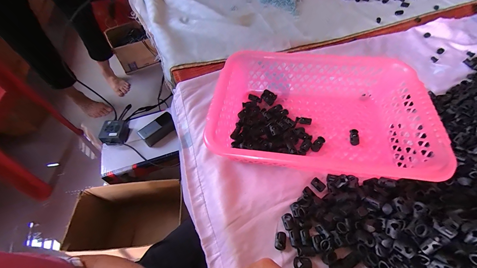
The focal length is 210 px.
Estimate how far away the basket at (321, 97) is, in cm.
34.0
